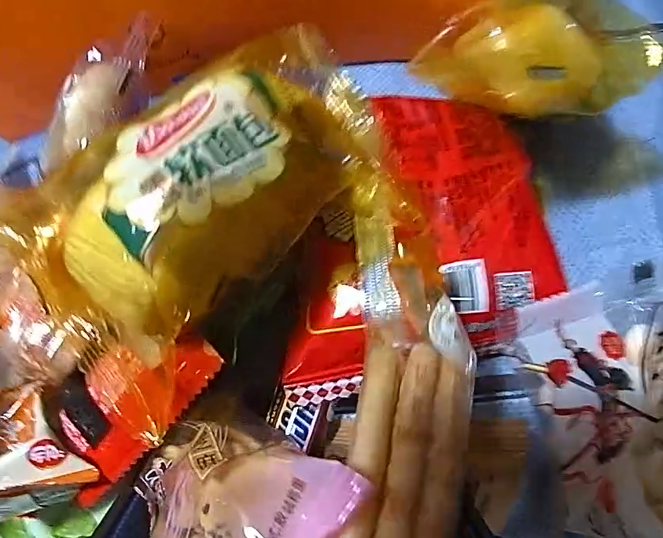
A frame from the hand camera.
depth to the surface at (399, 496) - 8.3 centimetres
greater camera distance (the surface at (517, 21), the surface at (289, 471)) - the surface at (517, 21)
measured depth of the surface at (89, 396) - 11.6 centimetres
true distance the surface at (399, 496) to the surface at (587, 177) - 13.6 centimetres
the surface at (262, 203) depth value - 9.8 centimetres
